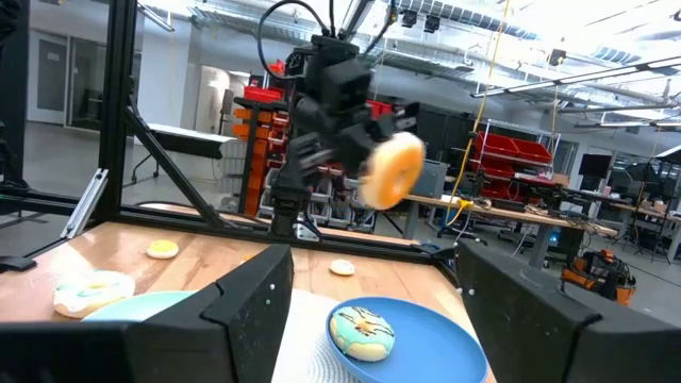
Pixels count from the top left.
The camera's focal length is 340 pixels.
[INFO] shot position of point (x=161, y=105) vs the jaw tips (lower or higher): higher
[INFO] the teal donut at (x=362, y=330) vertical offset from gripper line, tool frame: 238 mm down
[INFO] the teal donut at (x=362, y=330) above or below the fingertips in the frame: below
